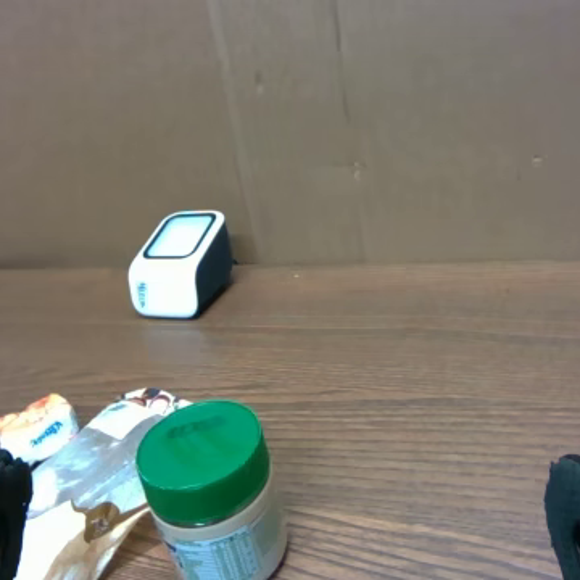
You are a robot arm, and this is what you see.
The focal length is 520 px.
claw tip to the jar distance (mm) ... 174
